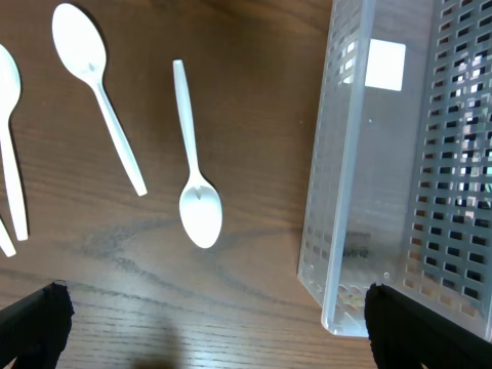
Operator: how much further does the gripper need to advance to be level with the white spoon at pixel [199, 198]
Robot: About 19 cm.
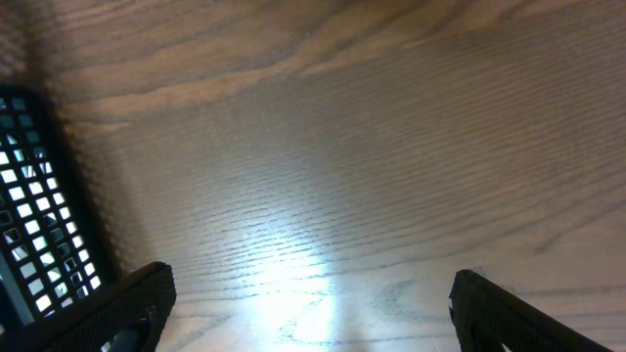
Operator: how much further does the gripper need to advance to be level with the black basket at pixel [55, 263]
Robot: About 10 cm.
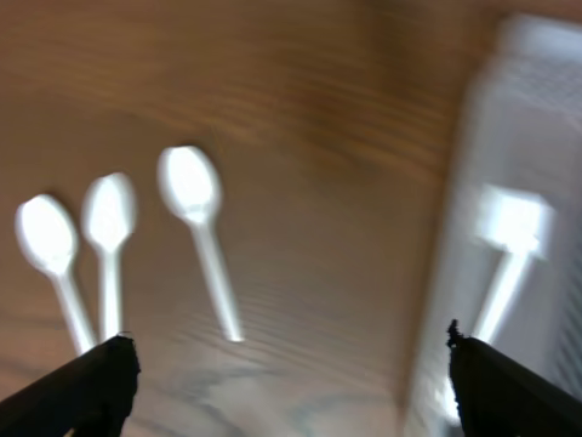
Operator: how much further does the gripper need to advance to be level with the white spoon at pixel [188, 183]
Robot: About 24 cm.
